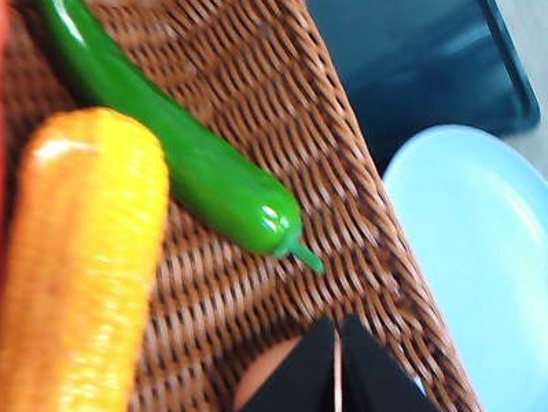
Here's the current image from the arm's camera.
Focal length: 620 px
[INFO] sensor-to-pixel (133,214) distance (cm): 21.4
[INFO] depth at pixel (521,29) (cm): 52.1
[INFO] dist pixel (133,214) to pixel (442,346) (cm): 13.8
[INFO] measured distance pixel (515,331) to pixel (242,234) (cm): 22.0
